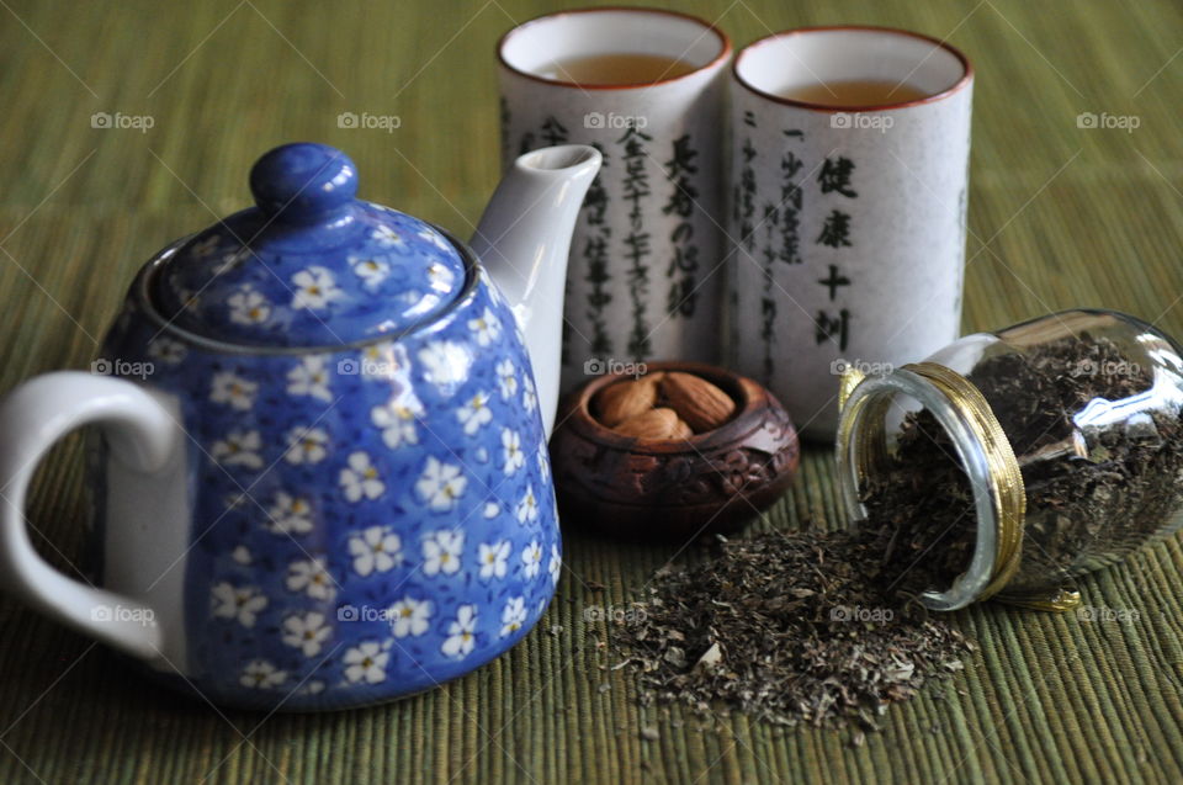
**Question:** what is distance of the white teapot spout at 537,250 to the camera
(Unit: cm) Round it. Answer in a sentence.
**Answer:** The white teapot spout at 537,250 sits about 54 cm away.

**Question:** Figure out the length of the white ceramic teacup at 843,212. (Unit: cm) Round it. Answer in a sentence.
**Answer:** I make the white ceramic teacup at 843,212 about 12 cm.

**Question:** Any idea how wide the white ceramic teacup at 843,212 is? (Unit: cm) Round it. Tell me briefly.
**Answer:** Probably around 7 cm.

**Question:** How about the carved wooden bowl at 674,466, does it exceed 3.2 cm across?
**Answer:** yes

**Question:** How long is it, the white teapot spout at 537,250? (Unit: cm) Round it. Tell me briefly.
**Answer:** 7 cm.

